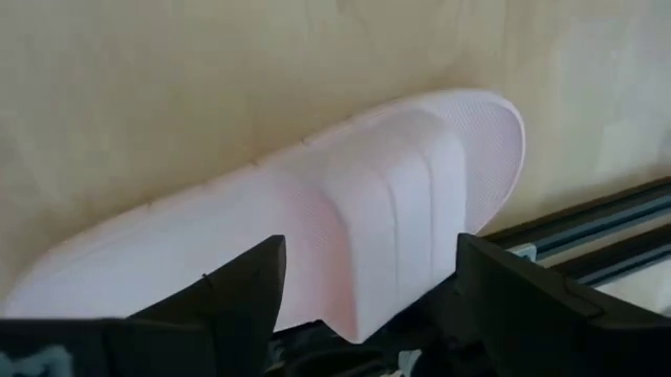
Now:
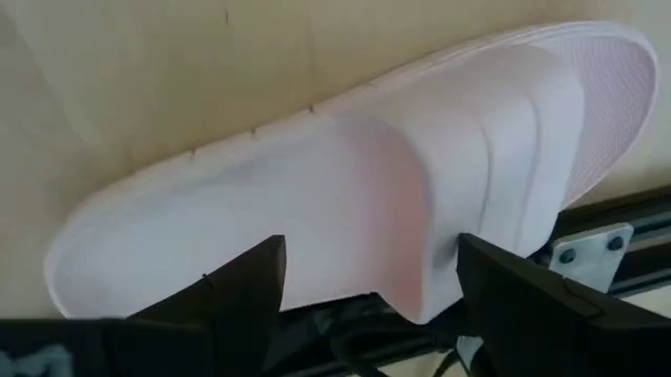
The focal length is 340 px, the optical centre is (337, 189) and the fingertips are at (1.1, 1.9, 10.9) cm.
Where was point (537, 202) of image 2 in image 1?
[441, 236]
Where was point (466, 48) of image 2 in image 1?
[376, 112]
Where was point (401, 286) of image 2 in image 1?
[338, 312]
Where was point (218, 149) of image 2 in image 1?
[173, 199]
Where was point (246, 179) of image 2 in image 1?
[198, 224]
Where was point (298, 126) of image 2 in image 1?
[242, 178]
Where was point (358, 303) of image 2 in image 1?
[306, 330]
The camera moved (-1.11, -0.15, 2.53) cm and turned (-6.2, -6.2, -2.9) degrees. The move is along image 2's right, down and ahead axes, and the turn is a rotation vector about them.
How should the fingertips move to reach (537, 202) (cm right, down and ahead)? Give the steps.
Same point in image 1: (441, 236)
Lens distortion: small
Corrected for the turn = (441, 236) rotated by (6.2, 6.2, 2.9) degrees = (480, 206)
Parallax in x = 480 − 537 = -57 px
Pixels from centre = 480 − 337 = 143 px
Depth = (focal length × move right − pixels from centre × move ahead) / parallax = (340 × (-1.11) − 143 × 2.53) / (-57) = (-377.4 − 361.79) / (-57) = -739.19 / (-57) = 13.0 cm
Right of the camera = (x − centre x) × depth / focal length = (537 − 337) × 13.0 / 340 = 7.6 cm
Down from the camera = (y − centre y) × depth / focal length = (202 − 189) × 13.0 / 340 = 0.5 cm
From the fingertips = (right, down, depth) − fingertips = (7.6, 0.5, 13.0) − (1.1, 1.9, 10.9) = (6.5, -1.4, 2.1) cm
Is that point where the fingertips would close? no
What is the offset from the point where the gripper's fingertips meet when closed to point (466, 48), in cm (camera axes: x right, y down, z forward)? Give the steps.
Same point in image 1: (376, 112)
Lens distortion: small
Corrected for the turn = (376, 112) rotated by (6.2, 6.2, 2.9) degrees = (421, 73)
Parallax in x = 421 − 466 = -45 px
Pixels from centre = 421 − 337 = 84 px
Depth = (focal length × move right − pixels from centre × move ahead) / parallax = (340 × (-1.11) − 84 × 2.53) / (-45) = (-377.4 − 212.52) / (-45) = -589.92 / (-45) = 13.1 cm
Right of the camera = (x − centre x) × depth / focal length = (466 − 337) × 13.1 / 340 = 5.0 cm
Down from the camera = (y − centre y) × depth / focal length = (48 − 189) × 13.1 / 340 = -5.4 cm
From the fingertips = (right, down, depth) − fingertips = (5.0, -5.4, 13.1) − (1.1, 1.9, 10.9) = (3.9, -7.3, 2.2) cm
Is that point where the fingertips would close? no
